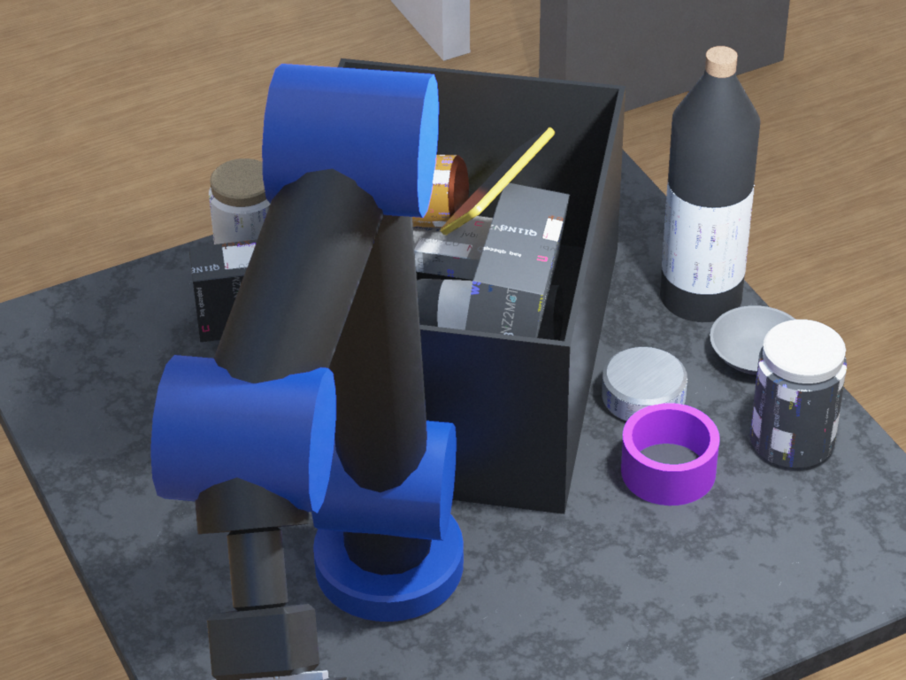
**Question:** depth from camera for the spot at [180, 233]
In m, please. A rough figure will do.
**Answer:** Relative to the camera, the spot at [180, 233] sits at a depth of 3.5 metres.

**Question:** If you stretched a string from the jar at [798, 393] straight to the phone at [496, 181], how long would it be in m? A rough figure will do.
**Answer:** Straight-line distance, the jar at [798, 393] to the phone at [496, 181]: 0.4 metres.

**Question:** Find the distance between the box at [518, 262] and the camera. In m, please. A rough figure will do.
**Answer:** In camera coordinates, the box at [518, 262] has a depth of 2.0 metres.

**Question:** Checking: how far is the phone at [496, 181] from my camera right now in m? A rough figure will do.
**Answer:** By my estimate, the phone at [496, 181] is 2.2 metres from the camera.

